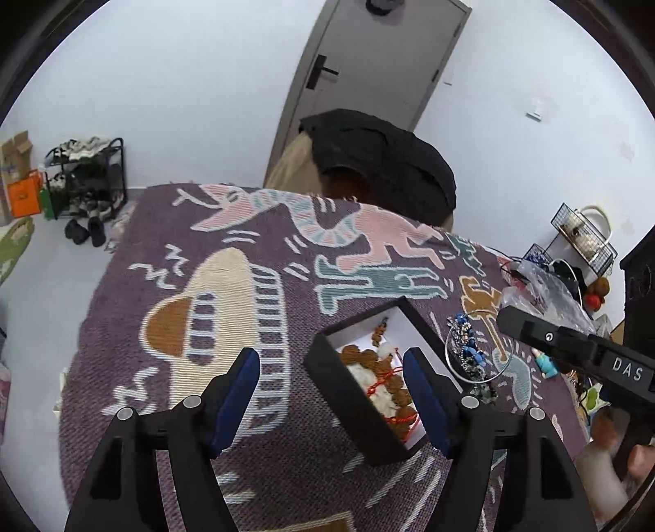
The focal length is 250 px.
Find the depth of the surface at [372, 346]. Reply in plain English. Answer: 25.1 centimeters, roughly.
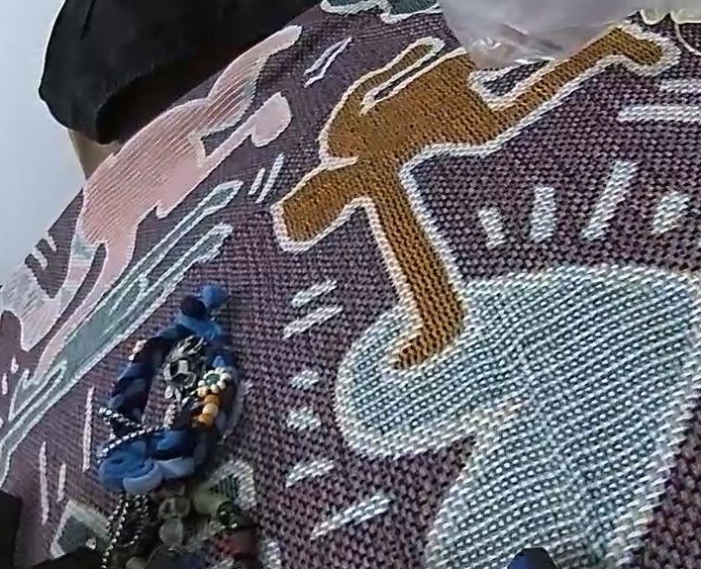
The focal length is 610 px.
Find the depth of the surface at [158, 158]. Reply in plain English. Answer: 41.5 centimeters, roughly.
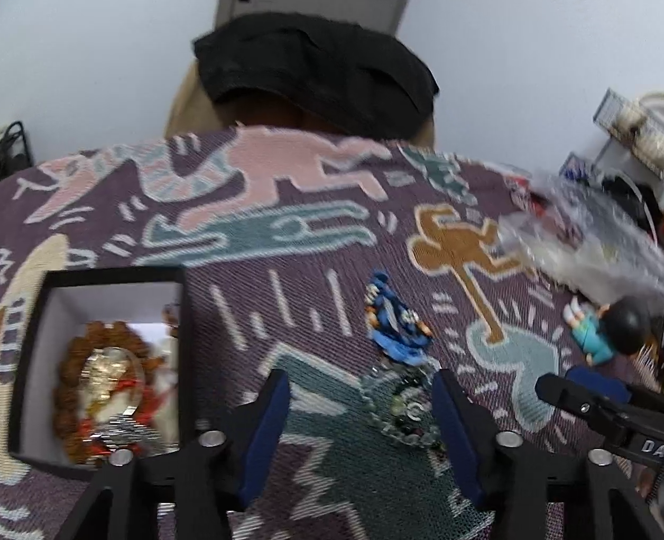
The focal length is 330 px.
Find the depth of the surface at [626, 225]. Reply in plain English. Answer: 30.1 centimeters, roughly.
